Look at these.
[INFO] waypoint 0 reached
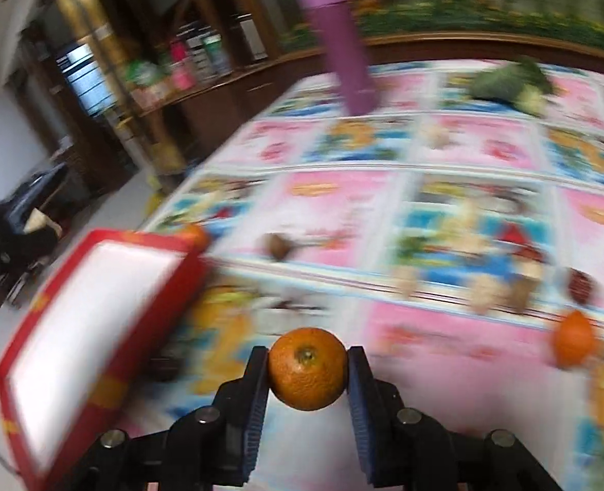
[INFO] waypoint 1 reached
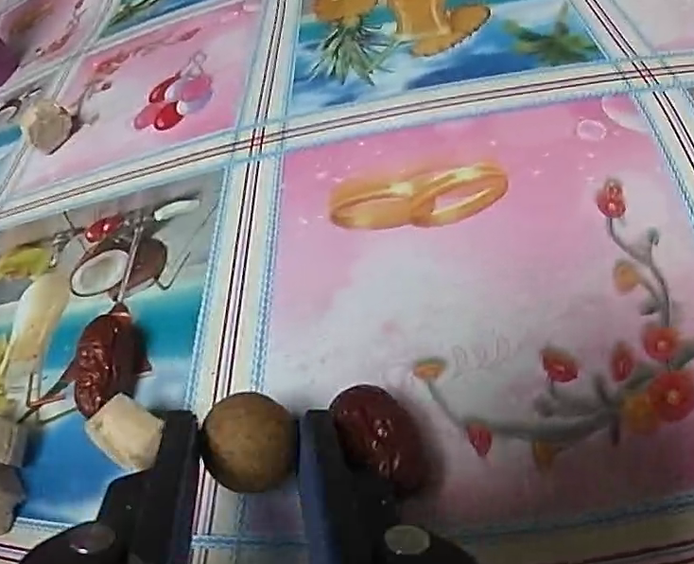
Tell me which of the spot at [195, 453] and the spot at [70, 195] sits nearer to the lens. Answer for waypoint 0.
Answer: spot at [195, 453]
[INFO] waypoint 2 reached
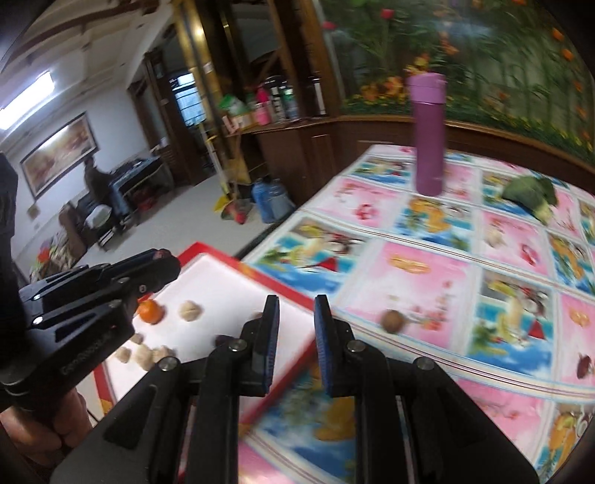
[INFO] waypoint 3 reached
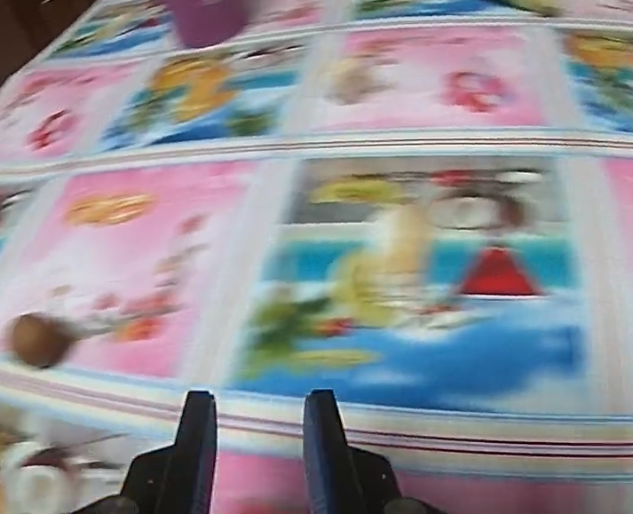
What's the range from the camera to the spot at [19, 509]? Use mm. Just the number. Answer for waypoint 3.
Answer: 161
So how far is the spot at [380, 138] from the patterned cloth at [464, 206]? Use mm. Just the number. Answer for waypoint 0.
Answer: 159
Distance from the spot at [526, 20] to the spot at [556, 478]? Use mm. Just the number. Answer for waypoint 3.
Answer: 304
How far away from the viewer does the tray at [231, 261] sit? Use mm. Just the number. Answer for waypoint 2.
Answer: 291
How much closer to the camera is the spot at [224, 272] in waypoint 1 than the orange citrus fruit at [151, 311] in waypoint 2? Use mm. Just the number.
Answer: 77
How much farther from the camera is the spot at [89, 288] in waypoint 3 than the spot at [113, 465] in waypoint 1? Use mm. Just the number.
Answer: 92
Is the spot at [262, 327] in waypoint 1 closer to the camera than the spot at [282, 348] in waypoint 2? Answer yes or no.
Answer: Yes
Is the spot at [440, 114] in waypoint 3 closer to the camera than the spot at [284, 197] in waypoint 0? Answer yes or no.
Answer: Yes
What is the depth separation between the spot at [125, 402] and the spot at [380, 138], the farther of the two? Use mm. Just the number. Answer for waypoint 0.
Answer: 160
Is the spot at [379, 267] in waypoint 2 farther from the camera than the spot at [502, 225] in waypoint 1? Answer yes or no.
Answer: Yes
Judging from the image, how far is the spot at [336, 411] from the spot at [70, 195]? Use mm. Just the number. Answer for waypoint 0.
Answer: 4374
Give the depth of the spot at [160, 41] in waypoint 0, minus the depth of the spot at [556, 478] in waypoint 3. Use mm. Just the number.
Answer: 1547
